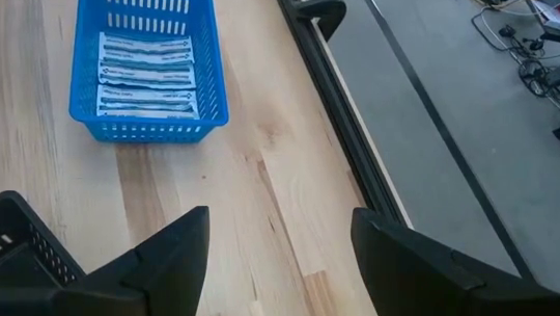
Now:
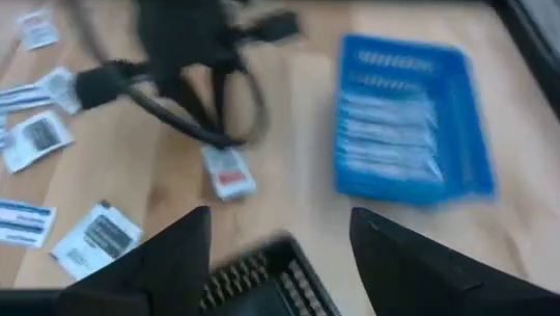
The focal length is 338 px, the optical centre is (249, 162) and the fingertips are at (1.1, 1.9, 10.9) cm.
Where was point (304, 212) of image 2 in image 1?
[65, 167]
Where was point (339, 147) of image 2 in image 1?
[97, 96]
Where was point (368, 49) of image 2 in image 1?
out of view
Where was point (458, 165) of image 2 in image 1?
[210, 101]
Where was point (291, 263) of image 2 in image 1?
[30, 226]
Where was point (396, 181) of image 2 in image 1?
[156, 124]
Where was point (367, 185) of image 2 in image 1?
[126, 131]
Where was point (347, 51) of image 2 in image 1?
out of view
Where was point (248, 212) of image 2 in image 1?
out of view
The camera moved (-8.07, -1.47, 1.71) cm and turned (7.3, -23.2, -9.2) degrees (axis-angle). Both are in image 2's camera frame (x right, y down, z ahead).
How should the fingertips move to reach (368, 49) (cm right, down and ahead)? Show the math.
Match in image 1: out of view, so can't triangulate
Depth by eye ≈ 32.0 cm
Right of the camera = (x − centre x) × depth / focal length = (368 − 249) × 32.0 / 338 = 11.3 cm
Down from the camera = (y − centre y) × depth / focal length = (49 − 162) × 32.0 / 338 = -10.7 cm
Offset = (right, down, depth) − fingertips = (11.3, -10.7, 32.0) − (1.1, 1.9, 10.9) = (10.2, -12.6, 21.1) cm
Would the fingertips close on that exact spot? no
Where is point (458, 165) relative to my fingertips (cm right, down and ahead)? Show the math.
Match in image 1: (210, 101)
Lens distortion: small
Without the rotation = (210, 101) rotated by (-7.3, 23.2, 9.2) degrees = (356, 149)
Parallax in x = 356 − 458 = -102 px
Pixels from centre = 356 − 249 = 107 px
Depth = (focal length × move right − pixels from centre × move ahead) / parallax = (338 × (-8.07) − 107 × 1.71) / (-102) = (-2727.66 − 182.97) / (-102) = -2910.63 / (-102) = 28.5 cm
Right of the camera ≈ 17.8 cm
Down from the camera ≈ 0.3 cm
Offset = (right, down, depth) − fingertips = (17.8, 0.3, 28.5) − (1.1, 1.9, 10.9) = (16.7, -1.6, 17.6) cm
Would the fingertips close on that exact spot? no
